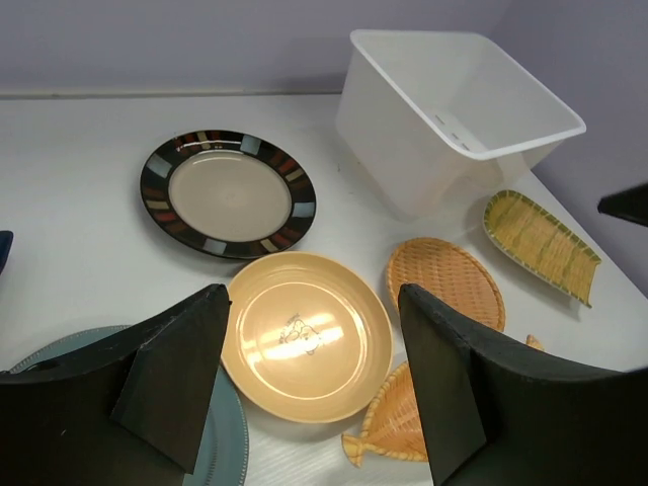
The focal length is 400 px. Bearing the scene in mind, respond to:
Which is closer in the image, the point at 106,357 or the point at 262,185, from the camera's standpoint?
the point at 106,357

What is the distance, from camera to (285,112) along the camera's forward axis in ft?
2.214

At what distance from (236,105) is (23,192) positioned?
1.080 feet

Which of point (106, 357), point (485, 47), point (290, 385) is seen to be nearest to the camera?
point (106, 357)

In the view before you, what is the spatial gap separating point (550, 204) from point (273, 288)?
609mm

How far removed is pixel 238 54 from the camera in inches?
24.95

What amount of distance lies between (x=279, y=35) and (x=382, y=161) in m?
0.275

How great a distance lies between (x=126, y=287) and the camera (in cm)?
41.5

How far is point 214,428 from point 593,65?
2.779ft

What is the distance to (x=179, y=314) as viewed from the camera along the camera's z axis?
0.360 ft

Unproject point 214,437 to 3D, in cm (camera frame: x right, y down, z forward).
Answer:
(-10.1, 17.0, 35.4)

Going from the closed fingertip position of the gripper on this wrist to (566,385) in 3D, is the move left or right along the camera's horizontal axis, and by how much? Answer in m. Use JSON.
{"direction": "right", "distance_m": 0.033}

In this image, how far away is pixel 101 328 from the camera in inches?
14.90

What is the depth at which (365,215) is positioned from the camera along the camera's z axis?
59.2 centimetres

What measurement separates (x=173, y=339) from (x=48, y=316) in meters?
0.361

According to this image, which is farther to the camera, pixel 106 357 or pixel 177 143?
pixel 177 143

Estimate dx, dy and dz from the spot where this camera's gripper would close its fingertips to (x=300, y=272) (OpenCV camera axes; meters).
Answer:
(-0.026, 0.013, 0.331)

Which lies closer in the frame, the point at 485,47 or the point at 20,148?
the point at 20,148

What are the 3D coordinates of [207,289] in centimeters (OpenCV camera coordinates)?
(-4.1, 1.4, 13.6)

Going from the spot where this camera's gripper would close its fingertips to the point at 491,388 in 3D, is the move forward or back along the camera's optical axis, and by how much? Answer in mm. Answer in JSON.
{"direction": "back", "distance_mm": 83}

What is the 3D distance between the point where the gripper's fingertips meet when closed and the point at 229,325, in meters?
0.287

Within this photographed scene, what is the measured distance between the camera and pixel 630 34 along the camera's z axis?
0.661 meters

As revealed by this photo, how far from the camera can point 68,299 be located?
38.9 centimetres

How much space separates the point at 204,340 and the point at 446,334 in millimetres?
72

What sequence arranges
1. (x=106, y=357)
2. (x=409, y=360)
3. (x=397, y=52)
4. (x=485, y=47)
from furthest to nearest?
(x=485, y=47)
(x=397, y=52)
(x=409, y=360)
(x=106, y=357)

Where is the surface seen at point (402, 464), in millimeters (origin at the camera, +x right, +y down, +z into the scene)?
(77, 220, 401)

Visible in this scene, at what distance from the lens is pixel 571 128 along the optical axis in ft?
2.118
